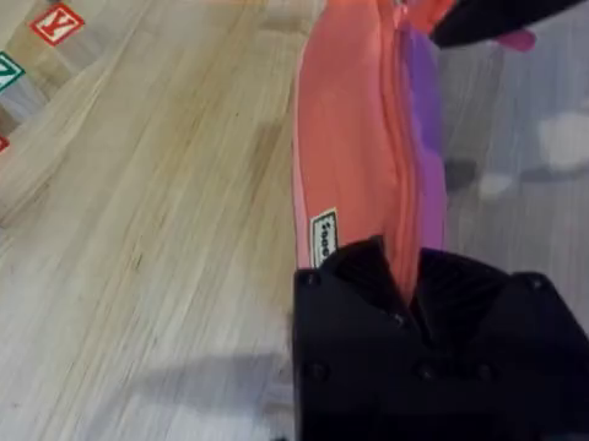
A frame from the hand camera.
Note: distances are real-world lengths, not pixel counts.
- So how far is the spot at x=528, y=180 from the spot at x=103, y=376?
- 287 millimeters
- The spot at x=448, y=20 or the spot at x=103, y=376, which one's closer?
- The spot at x=448, y=20
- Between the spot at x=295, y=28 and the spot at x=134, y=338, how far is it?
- 253 millimeters
